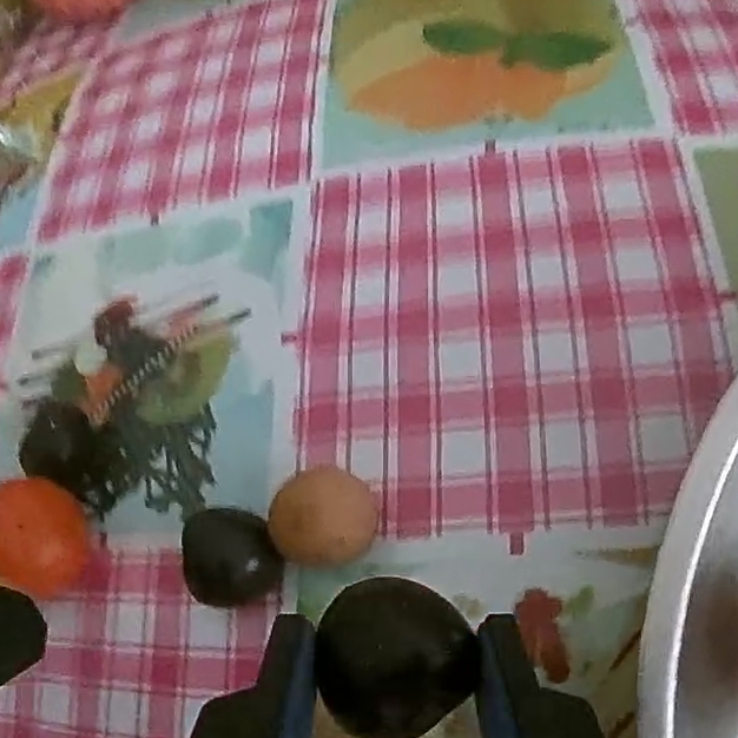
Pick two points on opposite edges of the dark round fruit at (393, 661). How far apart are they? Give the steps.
True size ≈ 2.7 cm
Edge pixels: (338, 595), (441, 719)
Apparent size = √((441 − 338)² + (719 − 595)²) = 161 px
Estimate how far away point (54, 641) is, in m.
0.198
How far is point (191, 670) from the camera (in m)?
0.185
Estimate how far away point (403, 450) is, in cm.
19.1
